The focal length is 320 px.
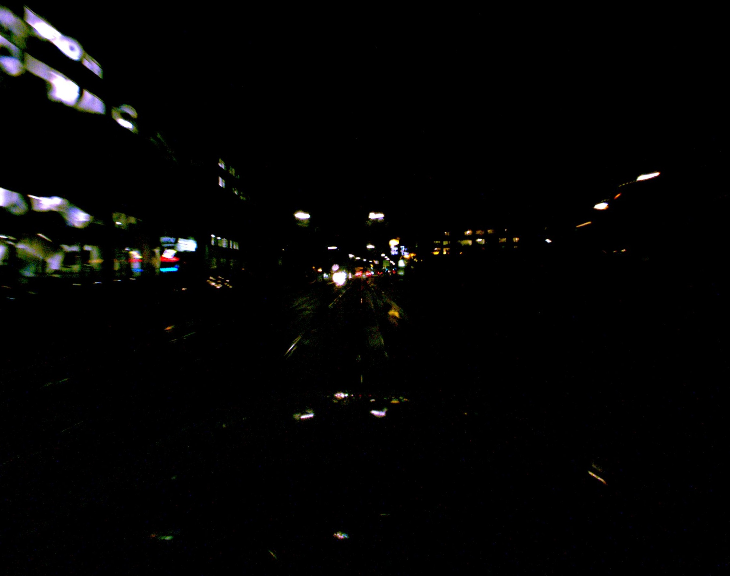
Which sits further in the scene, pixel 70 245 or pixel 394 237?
pixel 394 237

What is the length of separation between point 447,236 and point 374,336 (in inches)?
999

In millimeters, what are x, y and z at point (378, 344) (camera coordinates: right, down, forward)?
(329, 1235, 7059)

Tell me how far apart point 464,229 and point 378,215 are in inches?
393

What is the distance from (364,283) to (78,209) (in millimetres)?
37303

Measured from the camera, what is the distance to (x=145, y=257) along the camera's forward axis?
30918 millimetres

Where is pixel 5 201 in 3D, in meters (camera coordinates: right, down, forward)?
(-23.18, -5.49, 19.81)

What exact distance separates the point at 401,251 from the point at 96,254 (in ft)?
169

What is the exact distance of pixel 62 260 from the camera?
22441 mm

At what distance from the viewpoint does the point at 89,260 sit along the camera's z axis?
24.5 meters

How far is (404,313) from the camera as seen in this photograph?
1183cm

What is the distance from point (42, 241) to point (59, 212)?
7.13 m

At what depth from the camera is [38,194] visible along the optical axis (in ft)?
67.1

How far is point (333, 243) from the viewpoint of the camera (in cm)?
3530

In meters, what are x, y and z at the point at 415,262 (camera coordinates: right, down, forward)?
(6.91, -3.34, 41.66)

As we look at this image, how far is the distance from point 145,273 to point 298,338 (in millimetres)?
30892

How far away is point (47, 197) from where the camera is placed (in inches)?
826

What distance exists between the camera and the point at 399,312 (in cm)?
1237

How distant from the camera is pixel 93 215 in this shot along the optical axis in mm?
24810
